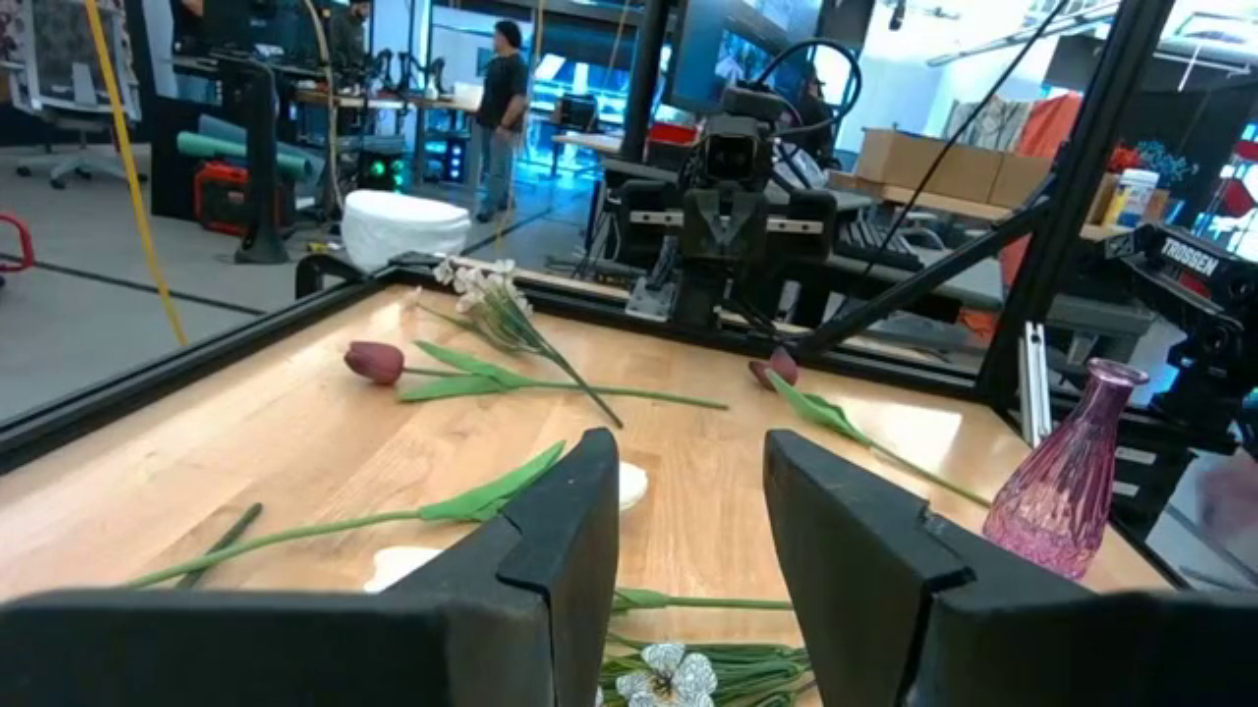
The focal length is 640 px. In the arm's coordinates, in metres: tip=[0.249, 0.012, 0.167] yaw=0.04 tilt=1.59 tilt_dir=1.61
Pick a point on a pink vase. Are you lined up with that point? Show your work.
Pink vase: pixel (1050, 509)
Spot straight below the gripper: below the image
Error right in the image ≈ 0.303 m
Error up in the image ≈ 0.280 m
Image right, in the arm's axes = (cos(yaw), sin(yaw)) = (cos(0.04), sin(0.04)) = (0.999, 0.040)
Image up, in the arm's axes = (-sin(yaw), cos(yaw)) = (-0.040, 0.999)
Move = error right · image right + error up · image up = 0.303 · (0.999, 0.040) + 0.280 · (-0.040, 0.999) = (0.291, 0.292) m
Target = tip + move = (0.249, 0.012) + (0.291, 0.292) = (0.540, 0.304) m
Length of the move = √(0.291² + 0.292²) = 0.412 m
Lined up (within 0.02 m)? 0.412 ≥ 0.02, so no
